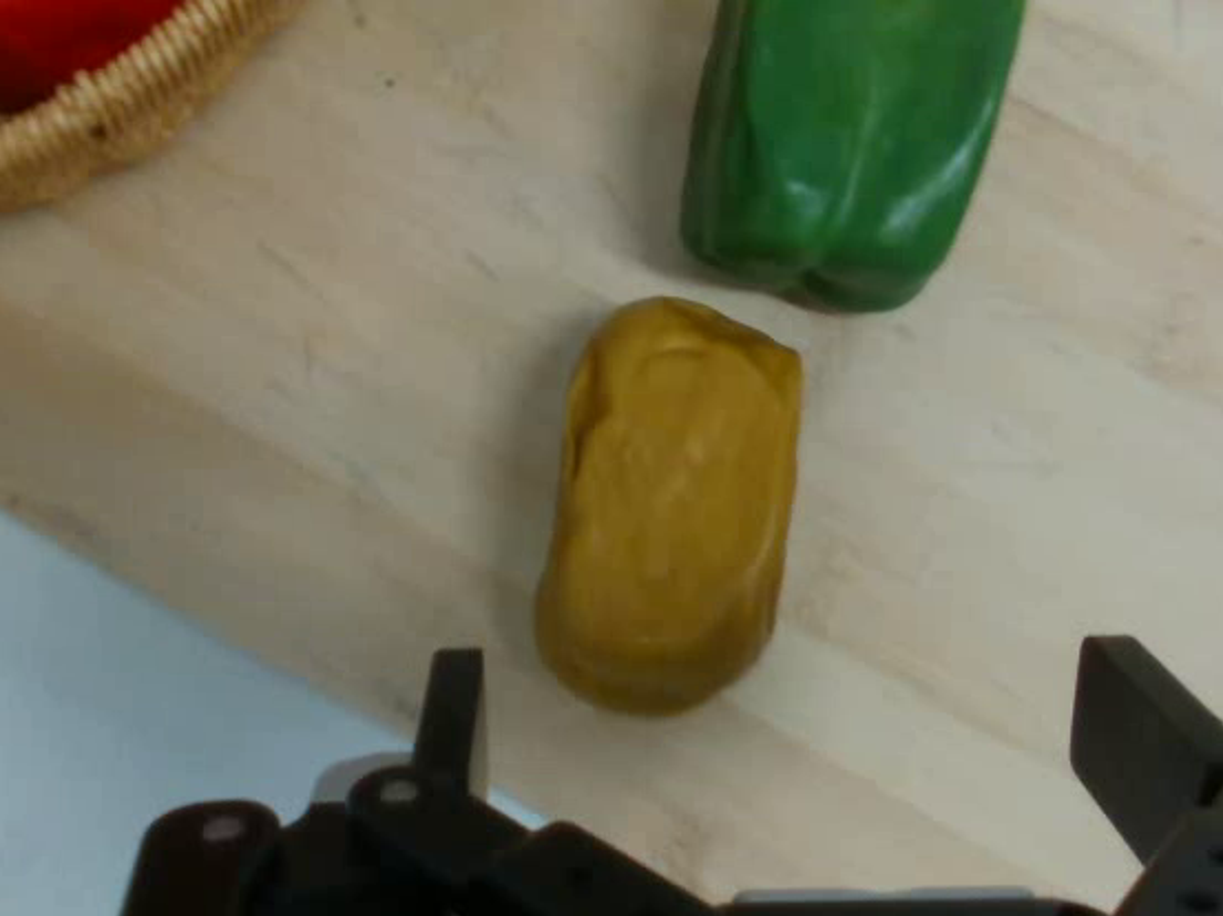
Edge to edge, how wide is the brown potato seen at [671, 503] (m)?
Answer: 0.049
From end to end, how long is the brown potato seen at [671, 503] (m)?
Answer: 0.091
Tell me how far into the scene the brown potato seen at [671, 503] sits, measured from the camera. (Unit: m)
Answer: 0.277
